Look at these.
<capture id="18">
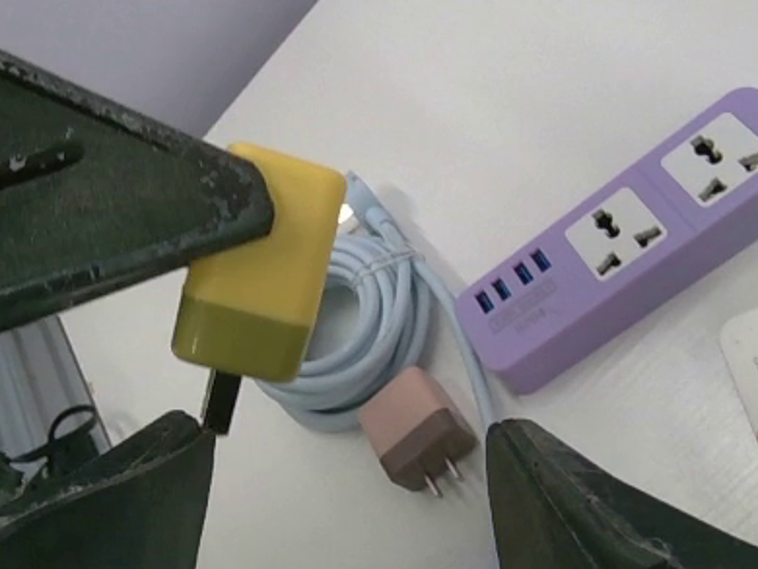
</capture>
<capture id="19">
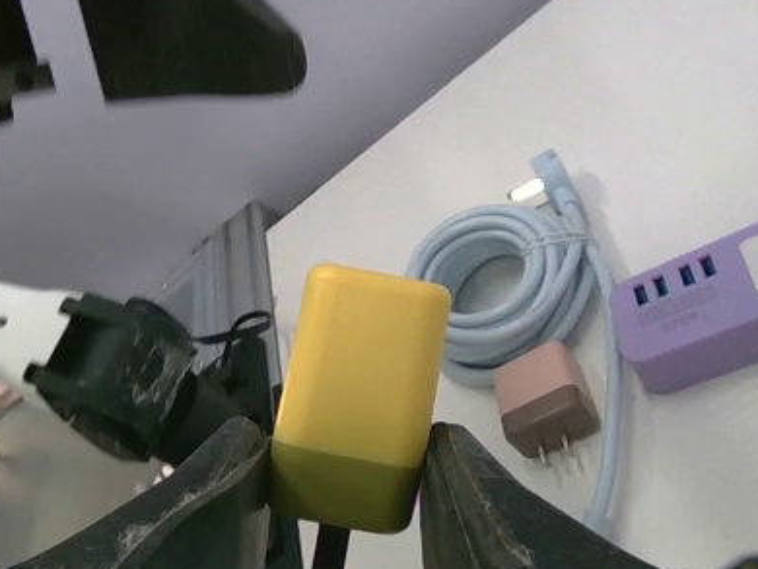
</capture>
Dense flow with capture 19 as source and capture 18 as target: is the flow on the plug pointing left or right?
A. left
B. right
A
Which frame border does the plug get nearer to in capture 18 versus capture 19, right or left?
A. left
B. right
A
